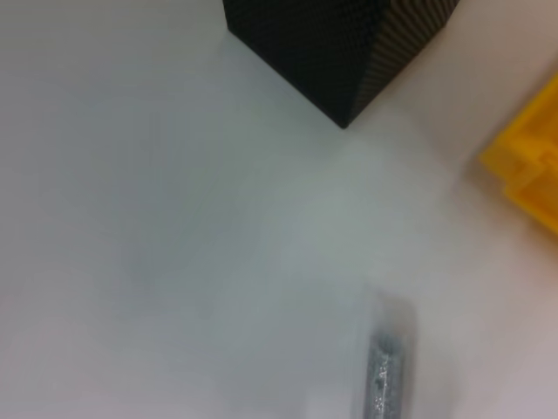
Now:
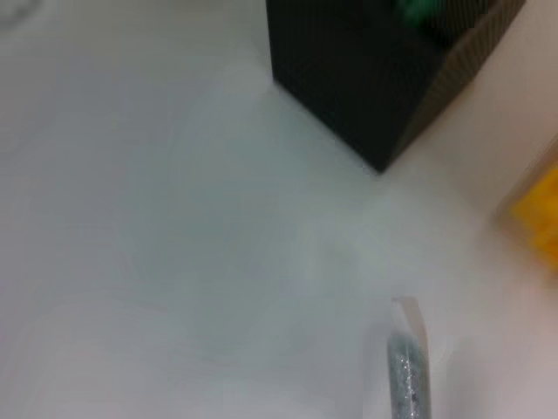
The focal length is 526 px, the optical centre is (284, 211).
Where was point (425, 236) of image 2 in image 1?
[395, 191]
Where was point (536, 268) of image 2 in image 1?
[511, 220]
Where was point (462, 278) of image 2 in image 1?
[434, 233]
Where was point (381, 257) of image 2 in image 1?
[349, 216]
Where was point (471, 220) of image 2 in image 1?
[442, 173]
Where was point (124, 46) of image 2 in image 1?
out of view
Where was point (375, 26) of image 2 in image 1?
out of view
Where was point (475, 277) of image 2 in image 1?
[447, 232]
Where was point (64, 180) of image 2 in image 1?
out of view
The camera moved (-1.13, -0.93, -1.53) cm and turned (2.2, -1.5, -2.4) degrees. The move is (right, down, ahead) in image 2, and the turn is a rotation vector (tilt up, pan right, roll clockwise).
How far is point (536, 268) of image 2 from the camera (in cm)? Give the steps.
Same point in image 1: (511, 220)
Lens distortion: small
Corrected for the turn = (511, 220) rotated by (-2.2, 1.5, 2.4) degrees = (527, 250)
Disparity in y = 250 − 268 = -18 px
Pixels from centre = 250 − 211 = 39 px
Depth = (focal length × move down − pixels from centre × move ahead) / disparity = (526 × (-0.93) − 39 × (-1.53)) / (-18) = (-489.18 − (-59.67)) / (-18) = -429.51 / (-18) = 23.9 cm
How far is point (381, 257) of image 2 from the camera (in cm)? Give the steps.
Same point in image 1: (349, 216)
Lens distortion: small
Corrected for the turn = (349, 216) rotated by (-2.2, 1.5, 2.4) degrees = (362, 239)
Disparity in x = 362 − 381 = -19 px
Pixels from centre = 362 − 284 = 78 px
Depth = (focal length × move right − pixels from centre × move ahead) / disparity = (526 × (-1.13) − 78 × (-1.53)) / (-19) = (-594.38 − (-119.34)) / (-19) = -475.04 / (-19) = 25.0 cm
